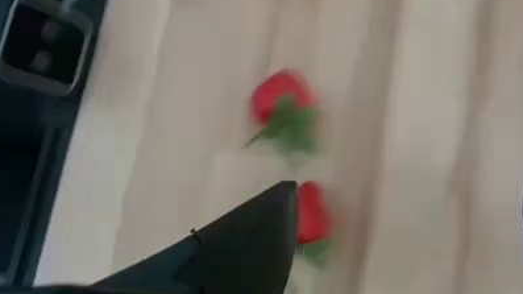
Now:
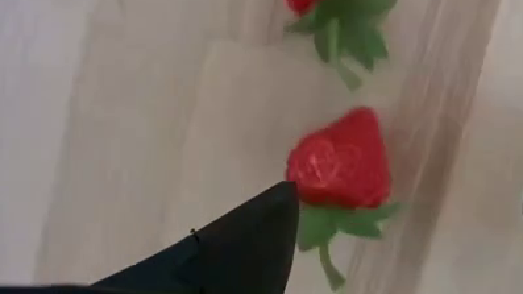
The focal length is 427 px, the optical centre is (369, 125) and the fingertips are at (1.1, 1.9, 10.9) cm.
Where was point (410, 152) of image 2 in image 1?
[343, 208]
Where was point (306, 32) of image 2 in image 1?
[268, 136]
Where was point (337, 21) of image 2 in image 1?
[287, 129]
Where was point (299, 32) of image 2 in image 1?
[264, 136]
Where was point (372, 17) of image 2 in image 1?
[309, 125]
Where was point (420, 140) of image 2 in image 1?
[349, 198]
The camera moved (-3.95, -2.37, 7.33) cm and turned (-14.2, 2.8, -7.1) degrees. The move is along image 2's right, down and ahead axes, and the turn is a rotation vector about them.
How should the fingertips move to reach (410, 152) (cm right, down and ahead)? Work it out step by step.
Match in image 1: (343, 208)
Lens distortion: small
Corrected for the turn = (343, 208) rotated by (14.2, -2.8, 7.1) degrees = (319, 96)
Disparity in x = 319 - 410 = -91 px
Pixels from centre = 319 - 369 = -50 px
Depth = (focal length * move right - pixels from centre * move ahead) / disparity = (427 * (-3.95) - (-50) * 7.33) / (-91) = (-1686.65 - (-366.5)) / (-91) = -1320.15 / (-91) = 14.5 cm
Right of the camera = (x - centre x) * depth / focal length = (410 - 369) * 14.5 / 427 = 1.4 cm
Down from the camera = (y - centre y) * depth / focal length = (152 - 125) * 14.5 / 427 = 0.9 cm
From the fingertips = (right, down, depth) - fingertips = (1.4, 0.9, 14.5) - (1.1, 1.9, 10.9) = (0.3, -1.0, 3.6) cm
If I closed now, would that point be between the fingertips? no
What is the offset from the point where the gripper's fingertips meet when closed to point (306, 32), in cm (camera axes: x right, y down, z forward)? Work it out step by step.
Match in image 1: (268, 136)
Lens distortion: small
Corrected for the turn = (268, 136) rotated by (14.2, -2.8, 7.1) degrees = (249, 14)
Disparity in x = 249 - 306 = -57 px
Pixels from centre = 249 - 369 = -120 px
Depth = (focal length * move right - pixels from centre * move ahead) / disparity = (427 * (-3.95) - (-120) * 7.33) / (-57) = (-1686.65 - (-879.6)) / (-57) = -807.05 / (-57) = 14.2 cm
Right of the camera = (x - centre x) * depth / focal length = (306 - 369) * 14.2 / 427 = -2.1 cm
Down from the camera = (y - centre y) * depth / focal length = (32 - 125) * 14.2 / 427 = -3.1 cm
From the fingertips = (right, down, depth) - fingertips = (-2.1, -3.1, 14.2) - (1.1, 1.9, 10.9) = (-3.2, -5.0, 3.3) cm
If I closed now, would that point be between the fingertips? no
